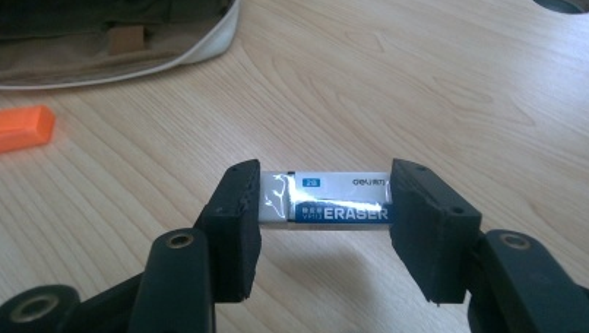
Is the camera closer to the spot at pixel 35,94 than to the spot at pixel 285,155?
No.
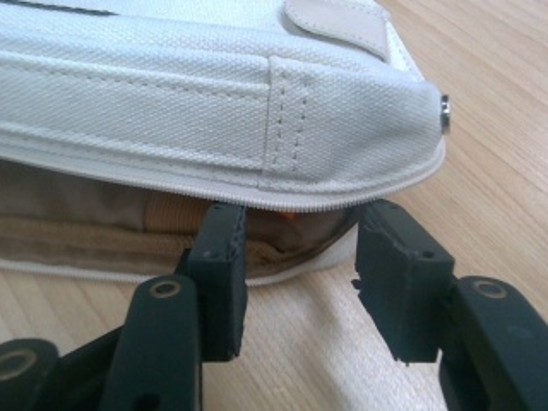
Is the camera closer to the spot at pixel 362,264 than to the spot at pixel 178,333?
No.
